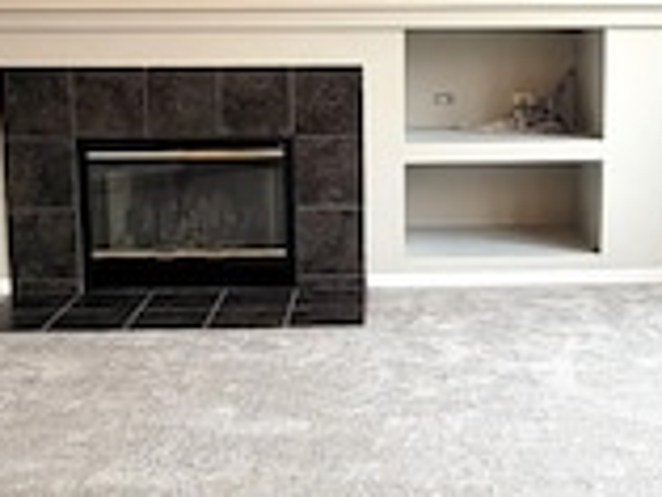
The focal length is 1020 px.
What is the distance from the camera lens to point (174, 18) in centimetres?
463

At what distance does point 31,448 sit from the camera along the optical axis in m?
3.29

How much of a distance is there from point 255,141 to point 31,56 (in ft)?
3.50

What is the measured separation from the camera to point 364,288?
4.87 meters

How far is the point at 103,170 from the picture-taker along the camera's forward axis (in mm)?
4973

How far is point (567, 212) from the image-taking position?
5439mm

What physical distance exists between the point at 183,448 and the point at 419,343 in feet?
3.90

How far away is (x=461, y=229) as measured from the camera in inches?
213

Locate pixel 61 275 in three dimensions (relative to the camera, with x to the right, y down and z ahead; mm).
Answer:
(-1220, 100, 4988)

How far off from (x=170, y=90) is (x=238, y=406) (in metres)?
1.79

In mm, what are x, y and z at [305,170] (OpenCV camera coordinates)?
(-90, -383, 4820)

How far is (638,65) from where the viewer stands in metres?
4.61

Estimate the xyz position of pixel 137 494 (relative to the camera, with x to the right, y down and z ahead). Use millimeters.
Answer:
(-505, 656, 2960)

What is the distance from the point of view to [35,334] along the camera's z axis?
174 inches

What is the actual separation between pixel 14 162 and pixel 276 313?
144 centimetres

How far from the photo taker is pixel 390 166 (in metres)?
4.80
